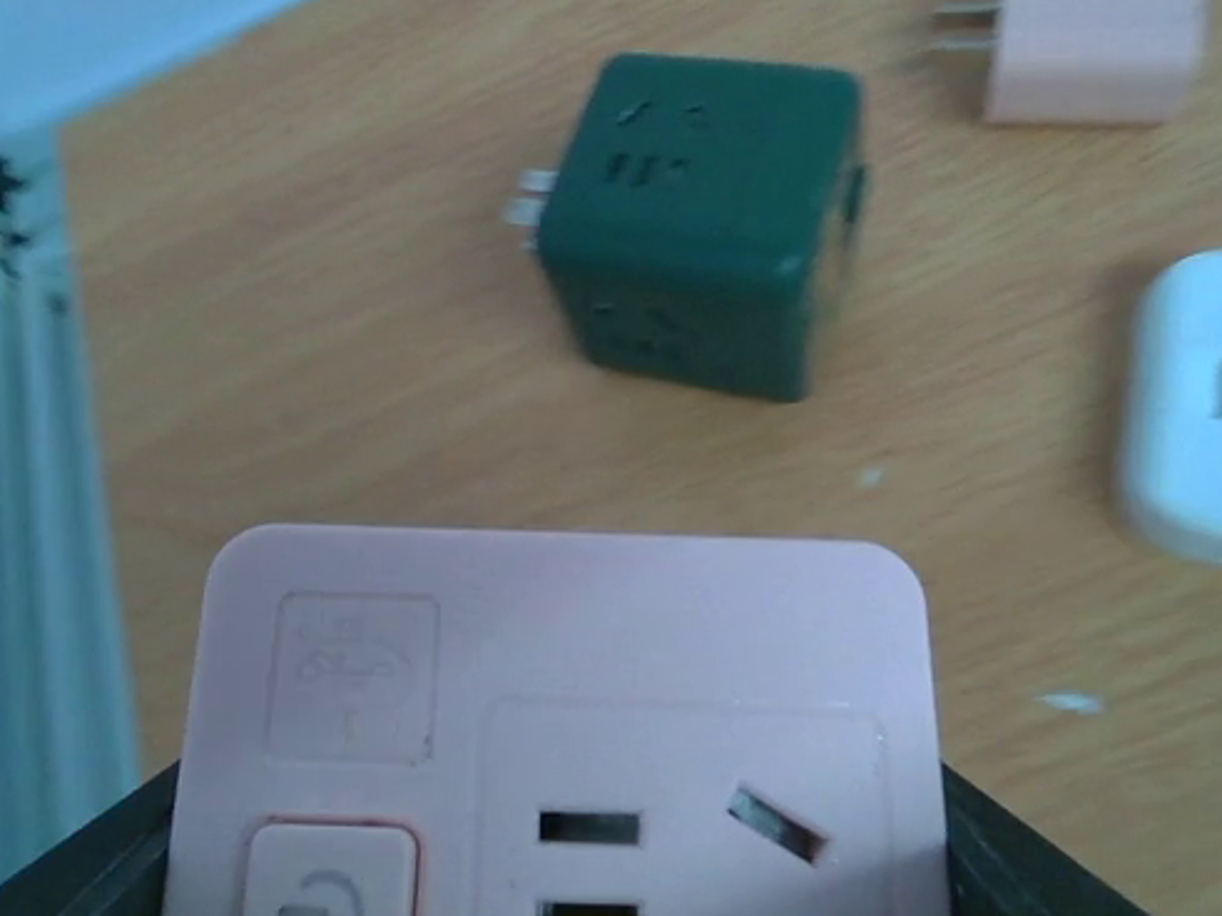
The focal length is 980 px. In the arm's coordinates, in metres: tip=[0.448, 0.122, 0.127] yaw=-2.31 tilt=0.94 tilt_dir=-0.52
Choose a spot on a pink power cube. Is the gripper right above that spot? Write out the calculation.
Pink power cube: at (561, 795)
Going straight down, the gripper lands at: (558, 808)
Error right in the picture ≈ 0.007 m
Error up in the picture ≈ -0.002 m
Picture right, in the arm's axes = (cos(yaw), sin(yaw)) = (cos(-2.31), sin(-2.31)) = (-0.674, -0.739)
Picture up, in the arm's axes = (-sin(yaw), cos(yaw)) = (0.739, -0.674)
Move = error right · picture right + error up · picture up = 0.007 · (-0.674, -0.739) + (-0.002) · (0.739, -0.674) = (-0.006, -0.004) m
Target = tip + move = (0.448, 0.122) + (-0.006, -0.004) = (0.442, 0.118) m
Distance to move = √((-0.006)² + (-0.004)²) = 0.007 m
Lined up (within 0.02 m)? 0.007 < 0.02, so yes
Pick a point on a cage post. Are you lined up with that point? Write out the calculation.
Cage post: at (13, 449)
Going straight down, the gripper lands at: (558, 808)
Error right in the picture ≈ -0.222 m
Error up in the picture ≈ 0.129 m
Picture right, in the arm's axes = (cos(yaw), sin(yaw)) = (cos(-2.31), sin(-2.31)) = (-0.674, -0.739)
Picture up, in the arm's axes = (-sin(yaw), cos(yaw)) = (0.739, -0.674)
Move = error right · picture right + error up · picture up = -0.222 · (-0.674, -0.739) + 0.129 · (0.739, -0.674) = (0.245, 0.077) m
Target = tip + move = (0.448, 0.122) + (0.245, 0.077) = (0.693, 0.199) m
Distance to move = √(0.245² + 0.077²) = 0.257 m
Lined up (within 0.02 m)? 0.257 ≥ 0.02, so no
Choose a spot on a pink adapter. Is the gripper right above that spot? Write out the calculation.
Pink adapter: at (1096, 28)
Going straight down, the gripper lands at: (558, 808)
Error right in the picture ≈ 0.101 m
Error up in the picture ≈ 0.176 m
Picture right, in the arm's axes = (cos(yaw), sin(yaw)) = (cos(-2.31), sin(-2.31)) = (-0.674, -0.739)
Picture up, in the arm's axes = (-sin(yaw), cos(yaw)) = (0.739, -0.674)
Move = error right · picture right + error up · picture up = 0.101 · (-0.674, -0.739) + 0.176 · (0.739, -0.674) = (0.062, -0.193) m
Target = tip + move = (0.448, 0.122) + (0.062, -0.193) = (0.510, -0.071) m
Distance to move = √(0.062² + (-0.193)²) = 0.203 m
Lined up (within 0.02 m)? 0.203 ≥ 0.02, so no
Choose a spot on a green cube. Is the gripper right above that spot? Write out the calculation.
Green cube: at (705, 222)
Going straight down, the gripper lands at: (558, 808)
Error right in the picture ≈ 0.012 m
Error up in the picture ≈ 0.114 m
Picture right, in the arm's axes = (cos(yaw), sin(yaw)) = (cos(-2.31), sin(-2.31)) = (-0.674, -0.739)
Picture up, in the arm's axes = (-sin(yaw), cos(yaw)) = (0.739, -0.674)
Move = error right · picture right + error up · picture up = 0.012 · (-0.674, -0.739) + 0.114 · (0.739, -0.674) = (0.076, -0.086) m
Target = tip + move = (0.448, 0.122) + (0.076, -0.086) = (0.524, 0.036) m
Distance to move = √(0.076² + (-0.086)²) = 0.115 m
Lined up (within 0.02 m)? 0.115 ≥ 0.02, so no
